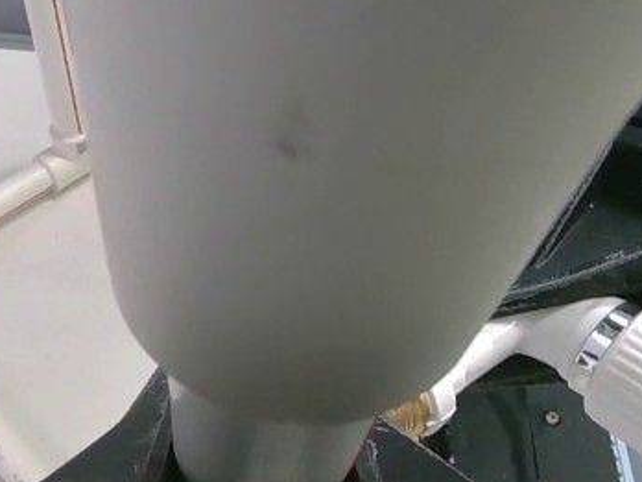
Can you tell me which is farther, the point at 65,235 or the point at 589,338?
the point at 65,235

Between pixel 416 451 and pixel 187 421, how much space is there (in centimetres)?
3.1

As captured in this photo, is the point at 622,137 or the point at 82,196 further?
the point at 82,196

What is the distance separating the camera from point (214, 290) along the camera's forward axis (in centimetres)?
6.5

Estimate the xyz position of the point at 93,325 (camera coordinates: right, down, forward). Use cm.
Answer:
(-17.0, 6.3, 52.4)

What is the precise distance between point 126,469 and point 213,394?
0.068ft

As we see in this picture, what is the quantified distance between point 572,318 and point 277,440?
0.462ft

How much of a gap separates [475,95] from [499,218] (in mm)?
14

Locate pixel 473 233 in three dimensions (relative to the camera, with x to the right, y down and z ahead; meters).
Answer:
(0.013, -0.001, 0.063)

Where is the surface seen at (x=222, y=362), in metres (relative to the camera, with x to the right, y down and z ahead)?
(-0.010, 0.012, 0.072)

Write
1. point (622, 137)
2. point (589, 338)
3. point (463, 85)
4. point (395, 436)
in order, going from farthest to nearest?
point (622, 137), point (589, 338), point (395, 436), point (463, 85)

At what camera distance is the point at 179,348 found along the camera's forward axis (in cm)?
7.3

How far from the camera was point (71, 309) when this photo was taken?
0.530m

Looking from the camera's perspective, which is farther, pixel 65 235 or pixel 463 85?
pixel 65 235

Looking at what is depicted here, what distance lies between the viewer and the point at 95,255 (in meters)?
0.565

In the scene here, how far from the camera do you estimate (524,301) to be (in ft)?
0.685

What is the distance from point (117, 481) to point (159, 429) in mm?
20

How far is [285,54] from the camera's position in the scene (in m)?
0.049

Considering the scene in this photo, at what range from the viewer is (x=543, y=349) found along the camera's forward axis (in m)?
0.207

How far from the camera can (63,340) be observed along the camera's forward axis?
1.684 feet

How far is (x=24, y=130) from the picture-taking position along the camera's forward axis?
0.643 m

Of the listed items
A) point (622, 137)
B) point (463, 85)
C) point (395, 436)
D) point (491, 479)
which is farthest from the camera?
point (491, 479)
